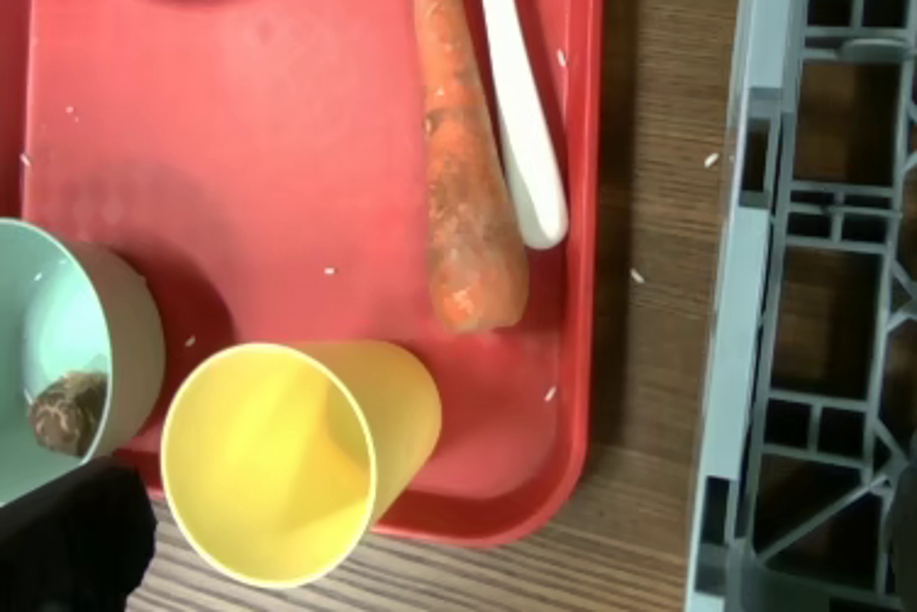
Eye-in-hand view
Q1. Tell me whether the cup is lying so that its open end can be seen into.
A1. Yes, the inside of the cup is visible.

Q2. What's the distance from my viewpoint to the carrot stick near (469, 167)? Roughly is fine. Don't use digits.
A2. twenty-eight centimetres

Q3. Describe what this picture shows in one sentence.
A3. A red tray on a wooden surface holds a carrot and a white utensil handle, with a yellow cup and a pale green bowl containing a brown item at its lower left, and a grey plastic crate to the right.

